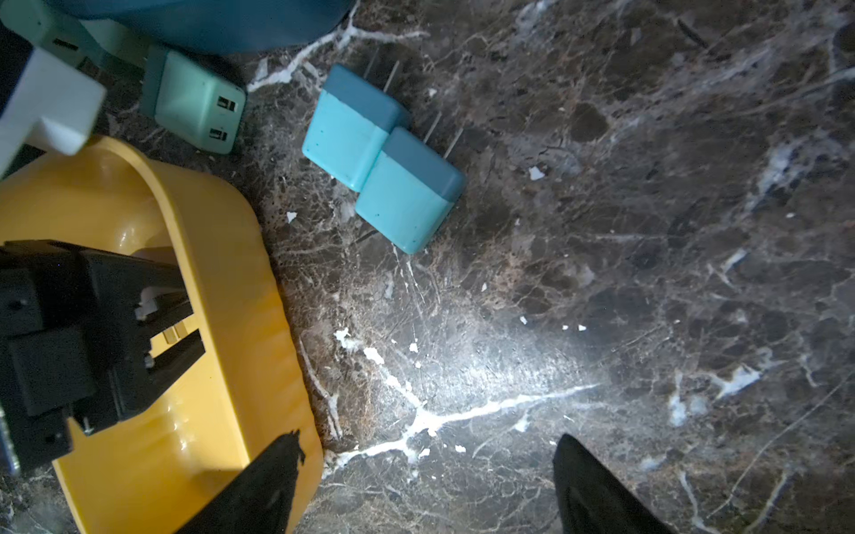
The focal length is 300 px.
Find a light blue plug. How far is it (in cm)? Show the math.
Location: (357, 114)
Edges: (321, 167), (376, 88)
Apparent size = sqrt((376 - 321)^2 + (167 - 88)^2) = 96 px
Real size: about 4.5 cm
Distance from the camera = focal length * real size / apparent size = 300 * 4.5 / 96 = 14.1 cm
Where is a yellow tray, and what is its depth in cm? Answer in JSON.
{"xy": [140, 475], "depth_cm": 22.0}
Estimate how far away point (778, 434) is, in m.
0.14
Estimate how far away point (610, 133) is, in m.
0.14
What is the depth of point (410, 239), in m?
0.15
